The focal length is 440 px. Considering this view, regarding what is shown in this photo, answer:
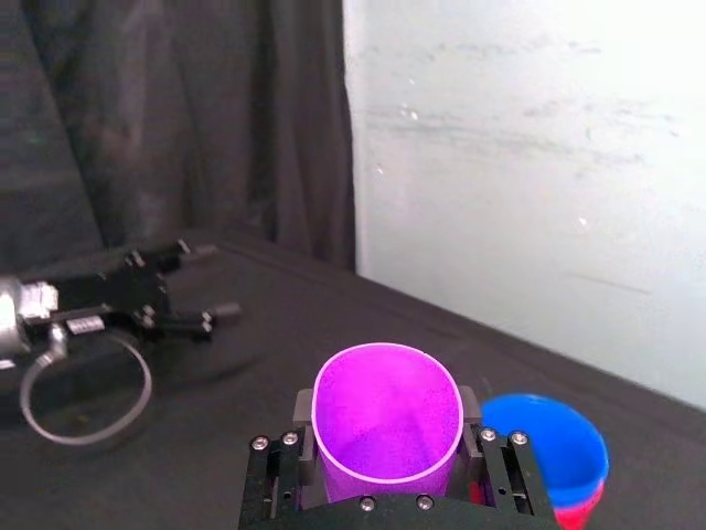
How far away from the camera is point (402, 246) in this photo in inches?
36.04

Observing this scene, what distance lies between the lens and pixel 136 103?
0.702 metres

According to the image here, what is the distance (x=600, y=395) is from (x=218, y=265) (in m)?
0.515

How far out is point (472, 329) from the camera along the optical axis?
0.475 m

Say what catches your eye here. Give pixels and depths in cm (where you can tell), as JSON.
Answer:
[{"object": "purple cup", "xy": [386, 425], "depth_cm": 19.3}, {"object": "red plastic cup", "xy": [576, 516]}, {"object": "blue cup", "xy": [546, 442], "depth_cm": 25.2}]

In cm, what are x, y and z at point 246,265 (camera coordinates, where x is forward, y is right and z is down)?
(64.8, -16.5, -1.0)

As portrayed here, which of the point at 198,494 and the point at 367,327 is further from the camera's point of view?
the point at 367,327

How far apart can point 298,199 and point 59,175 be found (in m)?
0.410

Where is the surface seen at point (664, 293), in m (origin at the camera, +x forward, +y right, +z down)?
(0.603, 0.431, 0.030)

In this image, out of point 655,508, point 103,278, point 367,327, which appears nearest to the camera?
point 655,508

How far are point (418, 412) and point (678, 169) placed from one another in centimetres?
56.2

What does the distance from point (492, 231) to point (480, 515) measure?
0.687 metres

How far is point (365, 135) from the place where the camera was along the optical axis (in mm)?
882

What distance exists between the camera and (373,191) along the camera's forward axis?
91.8cm

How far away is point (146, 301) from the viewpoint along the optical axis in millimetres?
335

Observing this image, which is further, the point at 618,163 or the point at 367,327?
the point at 618,163

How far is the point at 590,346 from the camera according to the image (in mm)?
703

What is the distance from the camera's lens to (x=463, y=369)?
41.5 centimetres
